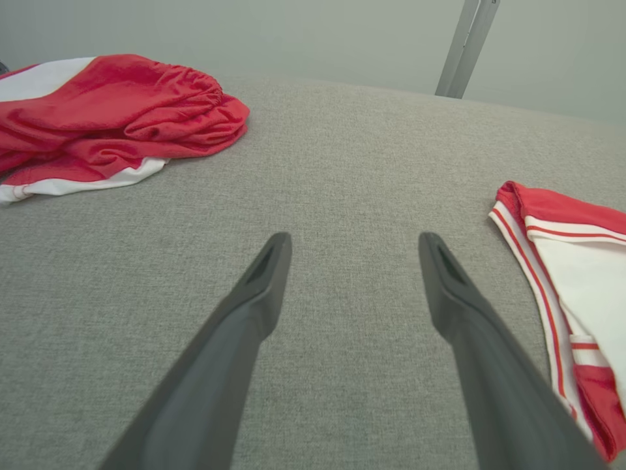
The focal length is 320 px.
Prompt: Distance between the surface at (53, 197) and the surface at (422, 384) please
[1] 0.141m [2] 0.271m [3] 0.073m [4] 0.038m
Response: [2]

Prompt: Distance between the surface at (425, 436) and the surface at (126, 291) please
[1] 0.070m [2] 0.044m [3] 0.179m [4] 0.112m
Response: [3]

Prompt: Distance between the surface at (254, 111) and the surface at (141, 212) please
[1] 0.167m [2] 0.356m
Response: [1]

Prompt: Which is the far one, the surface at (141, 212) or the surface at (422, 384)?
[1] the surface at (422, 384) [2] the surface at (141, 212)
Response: [2]

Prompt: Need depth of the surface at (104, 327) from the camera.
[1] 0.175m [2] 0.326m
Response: [1]

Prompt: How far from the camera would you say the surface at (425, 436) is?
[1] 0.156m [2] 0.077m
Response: [1]

